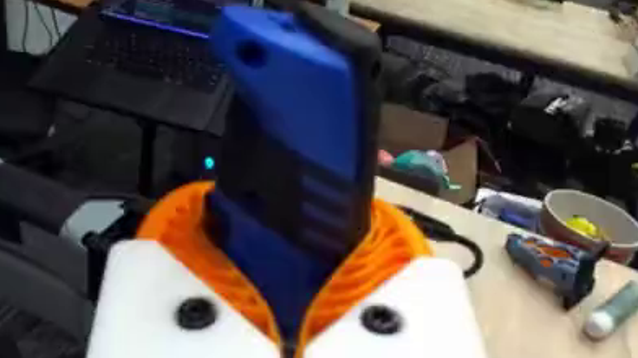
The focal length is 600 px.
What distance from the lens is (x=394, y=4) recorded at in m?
2.161

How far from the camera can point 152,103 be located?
1034mm

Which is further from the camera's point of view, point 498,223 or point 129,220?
point 498,223

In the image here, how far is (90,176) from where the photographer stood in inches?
84.95

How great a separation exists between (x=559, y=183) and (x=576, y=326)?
1944 mm

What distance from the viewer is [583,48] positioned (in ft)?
7.071

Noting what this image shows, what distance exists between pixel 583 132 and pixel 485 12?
2.276 feet

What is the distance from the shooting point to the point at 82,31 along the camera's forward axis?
3.683 feet

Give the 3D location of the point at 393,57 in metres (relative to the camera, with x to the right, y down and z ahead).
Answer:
(0.331, -0.549, 2.694)

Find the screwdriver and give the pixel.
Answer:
(300, 173)

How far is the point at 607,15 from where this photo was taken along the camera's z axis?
2610mm

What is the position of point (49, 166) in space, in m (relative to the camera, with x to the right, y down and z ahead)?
(-1.001, -0.045, 2.147)

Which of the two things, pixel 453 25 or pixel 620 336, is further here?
pixel 453 25

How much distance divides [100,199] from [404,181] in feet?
2.297

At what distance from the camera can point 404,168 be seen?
1084mm

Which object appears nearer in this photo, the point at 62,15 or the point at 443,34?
the point at 443,34

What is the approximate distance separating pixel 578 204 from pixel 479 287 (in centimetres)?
34.6

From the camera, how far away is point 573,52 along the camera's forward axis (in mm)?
2099
